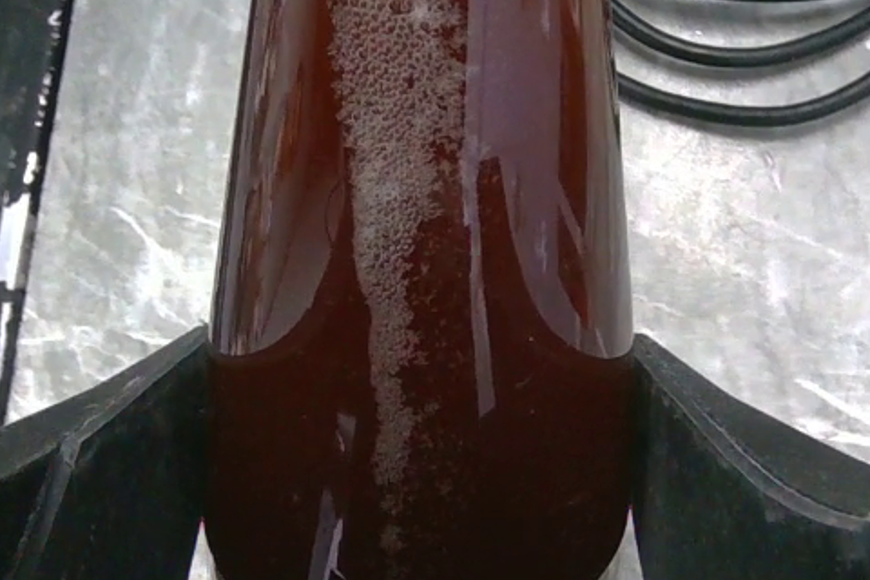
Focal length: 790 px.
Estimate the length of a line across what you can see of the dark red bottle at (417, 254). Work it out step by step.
True size ≈ 5.8 cm
Endpoints: (222, 250), (626, 259)
Size in pixels = √((626 − 222)² + (259 − 250)²) = 404 px
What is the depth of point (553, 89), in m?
0.101
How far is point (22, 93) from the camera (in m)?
0.279
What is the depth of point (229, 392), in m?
0.112
